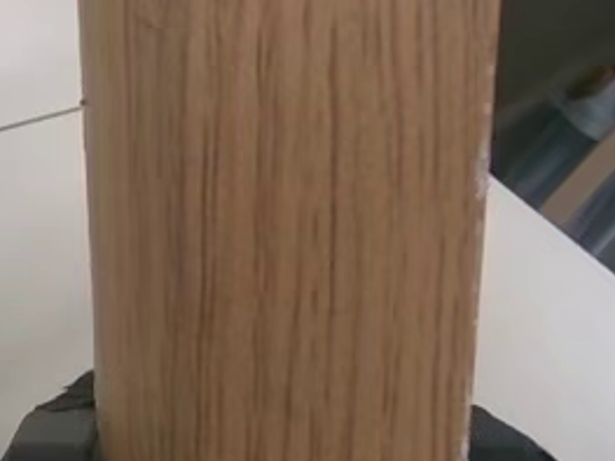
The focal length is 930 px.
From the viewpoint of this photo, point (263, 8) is 67 millimetres away.
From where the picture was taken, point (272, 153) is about 67 millimetres away.
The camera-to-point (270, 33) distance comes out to 67 millimetres.
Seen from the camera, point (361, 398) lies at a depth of 68 millimetres.
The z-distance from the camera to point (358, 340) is 68 millimetres.
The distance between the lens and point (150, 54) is 68 millimetres.
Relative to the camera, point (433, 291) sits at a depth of 71 millimetres.
